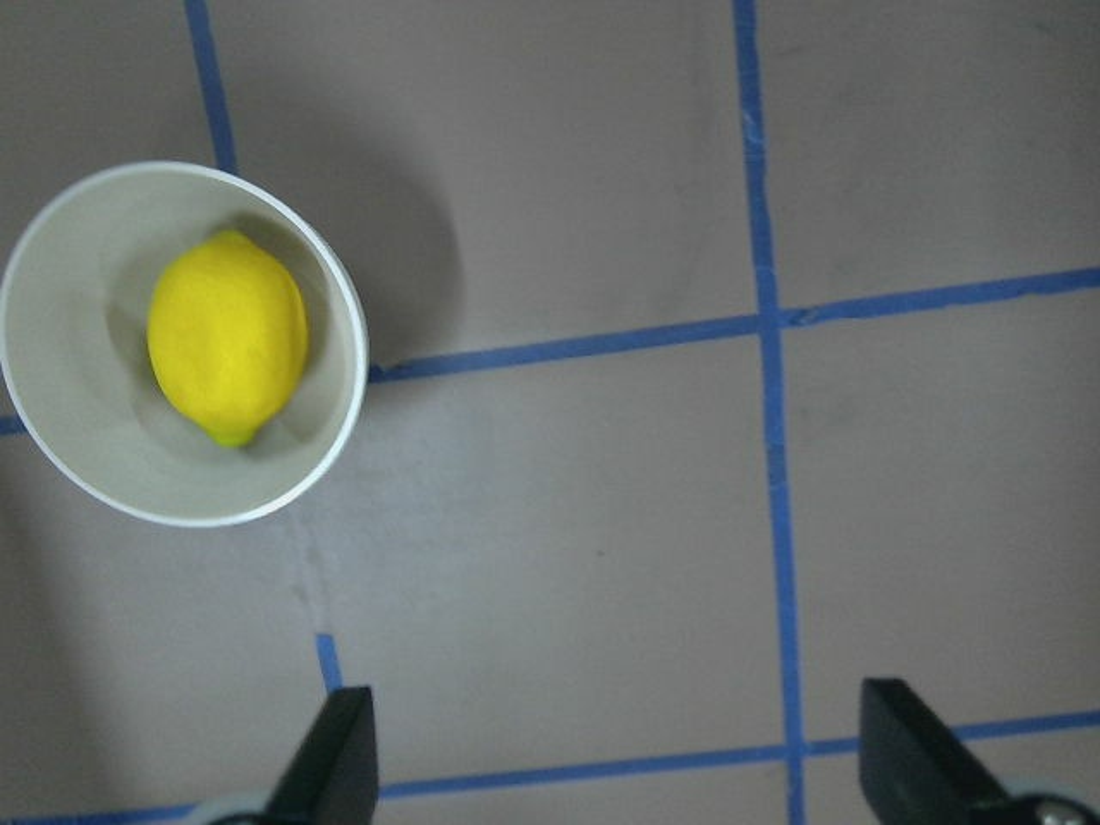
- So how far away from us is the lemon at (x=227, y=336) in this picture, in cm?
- Approximately 33.6 cm.
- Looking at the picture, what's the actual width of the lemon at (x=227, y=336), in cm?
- That'd be about 7.3 cm.
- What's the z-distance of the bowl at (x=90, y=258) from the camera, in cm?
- Around 34.0 cm.
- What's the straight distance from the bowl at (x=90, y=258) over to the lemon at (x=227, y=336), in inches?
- Close to 2.7 in.
